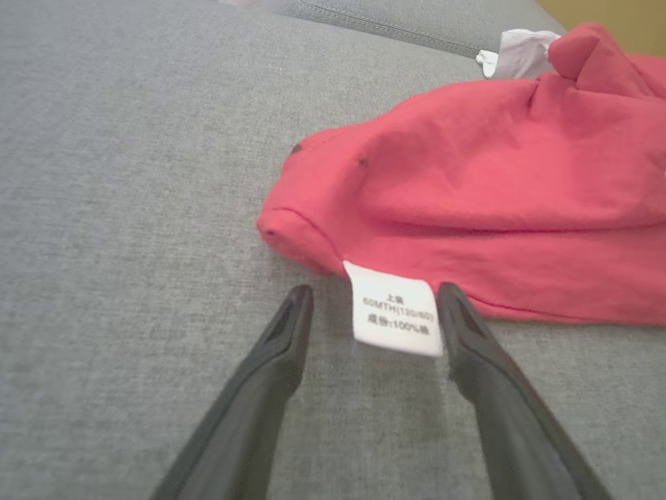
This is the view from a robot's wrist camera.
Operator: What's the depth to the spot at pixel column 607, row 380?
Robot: 10.8 centimetres
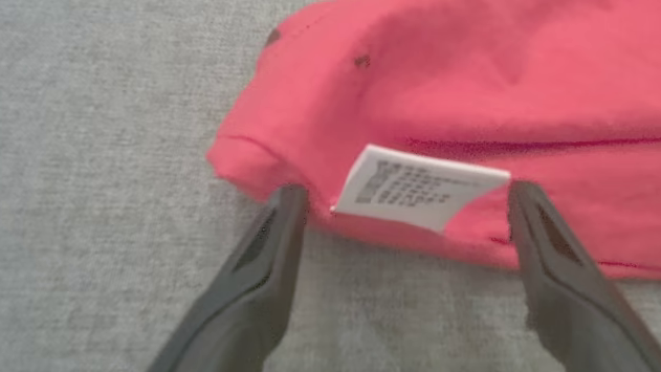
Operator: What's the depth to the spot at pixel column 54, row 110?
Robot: 13.9 centimetres
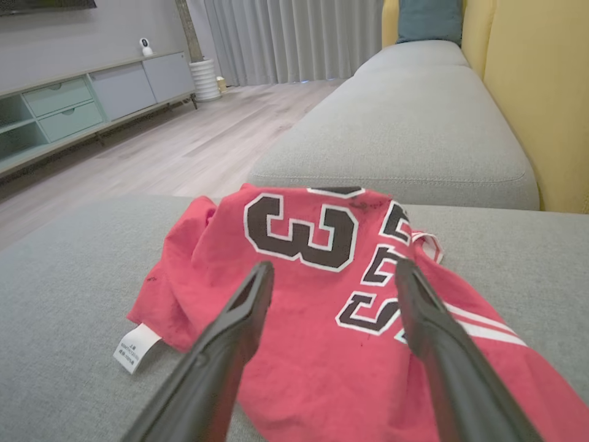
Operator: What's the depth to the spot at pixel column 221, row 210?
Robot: 22.6 centimetres
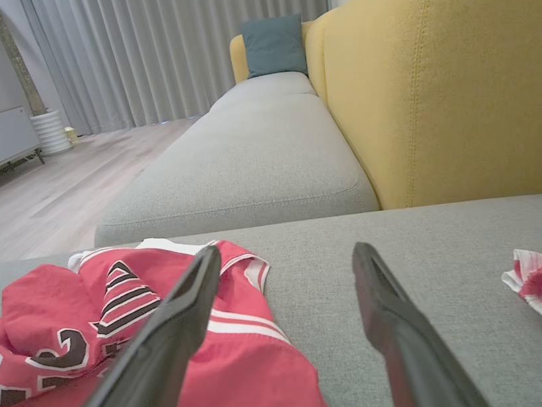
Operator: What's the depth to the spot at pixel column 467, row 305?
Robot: 23.8 centimetres
